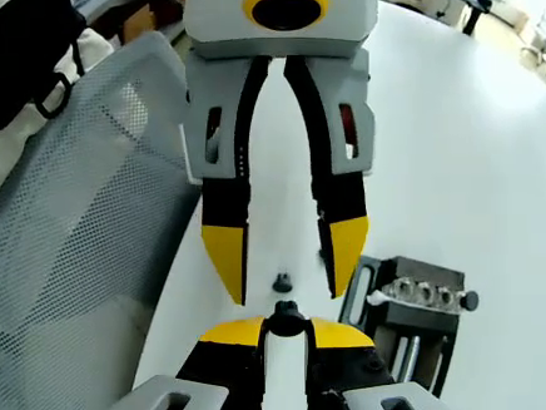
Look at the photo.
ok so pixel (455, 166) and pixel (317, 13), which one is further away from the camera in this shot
The farther one is pixel (455, 166).
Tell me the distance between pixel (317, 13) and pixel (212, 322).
My estimate is 252 mm.
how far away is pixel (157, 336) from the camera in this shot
Looks like 227 mm.
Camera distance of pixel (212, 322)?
About 234 mm from the camera.
